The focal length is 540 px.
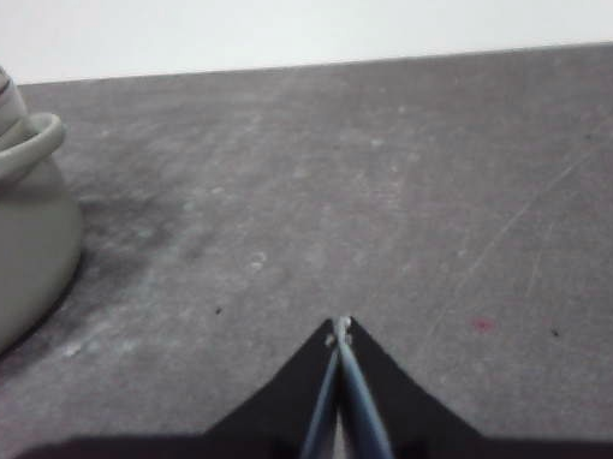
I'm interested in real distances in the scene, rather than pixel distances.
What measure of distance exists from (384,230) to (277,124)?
0.854 ft

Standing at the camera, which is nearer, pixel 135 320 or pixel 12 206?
pixel 12 206

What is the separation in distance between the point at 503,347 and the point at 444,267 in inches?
2.97

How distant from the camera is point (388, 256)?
364mm

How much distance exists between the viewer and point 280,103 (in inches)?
25.96

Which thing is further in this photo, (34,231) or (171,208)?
(171,208)

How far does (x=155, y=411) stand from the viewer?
0.937ft

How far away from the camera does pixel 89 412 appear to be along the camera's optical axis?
0.292 metres

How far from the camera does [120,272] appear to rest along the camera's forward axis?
1.312ft

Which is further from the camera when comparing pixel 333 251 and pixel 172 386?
pixel 333 251

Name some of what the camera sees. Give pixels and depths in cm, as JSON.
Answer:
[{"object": "pot", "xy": [0, 243], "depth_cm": 30.7}]

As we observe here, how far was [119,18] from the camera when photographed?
32.34 inches

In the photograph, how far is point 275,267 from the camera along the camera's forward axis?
374 mm

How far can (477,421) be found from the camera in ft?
0.808

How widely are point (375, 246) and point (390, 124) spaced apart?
0.728 feet

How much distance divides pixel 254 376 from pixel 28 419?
0.119 metres

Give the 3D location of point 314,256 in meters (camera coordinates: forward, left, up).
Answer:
(0.378, -0.005, -0.019)

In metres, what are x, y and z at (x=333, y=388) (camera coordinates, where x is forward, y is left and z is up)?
(0.109, -0.005, -0.032)
